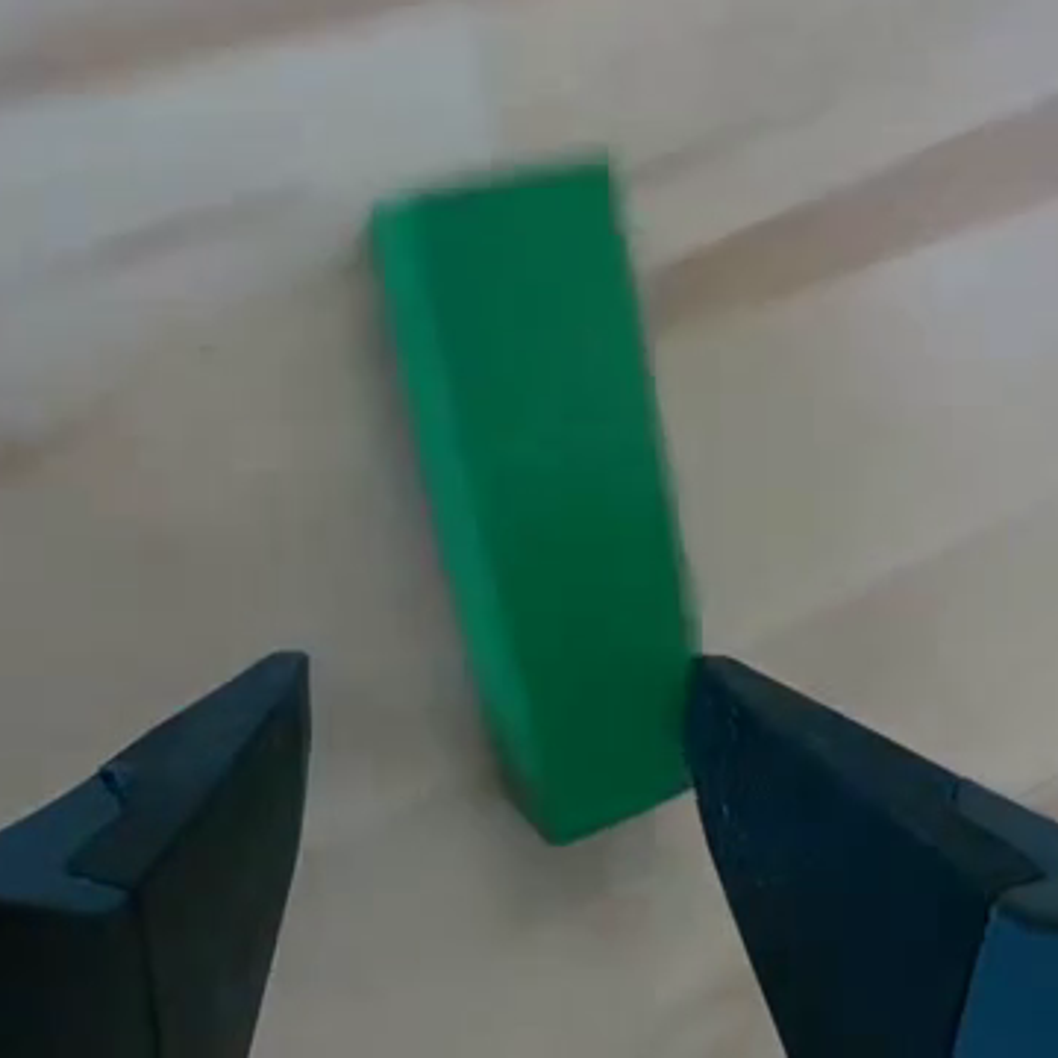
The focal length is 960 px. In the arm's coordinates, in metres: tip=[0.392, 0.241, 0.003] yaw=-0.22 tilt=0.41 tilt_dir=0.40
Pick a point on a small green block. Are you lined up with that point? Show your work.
Small green block: at (542, 483)
Where the gripper would land: (514, 703)
Error right in the image ≈ 0.003 m
Error up in the image ≈ 0.025 m
Image right, in the arm's axes = (cos(yaw), sin(yaw)) = (cos(-0.22), sin(-0.22)) = (0.976, -0.218)
Image up, in the arm's axes = (-sin(yaw), cos(yaw)) = (0.218, 0.976)
Move = error right × image right + error up × image up = 0.003 × (0.976, -0.218) + 0.025 × (0.218, 0.976) = (0.008, 0.024) m
Target = tip + move = (0.392, 0.241) + (0.008, 0.024) = (0.400, 0.265) m
Length of the move = √(0.008² + 0.024²) = 0.025 m
Lined up (within 0.02 m)? 0.025 ≥ 0.02, so no
